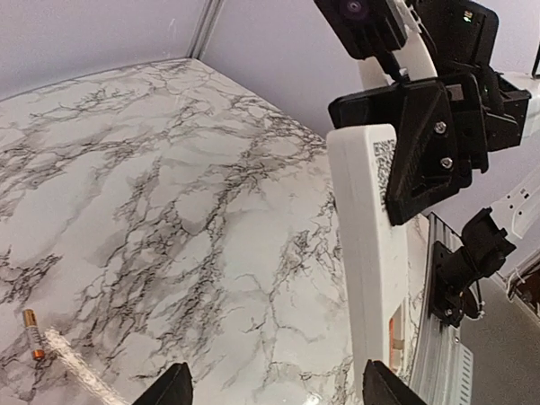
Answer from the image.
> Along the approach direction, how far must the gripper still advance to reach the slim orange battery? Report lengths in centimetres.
5.7 cm
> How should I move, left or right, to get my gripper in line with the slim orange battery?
Left
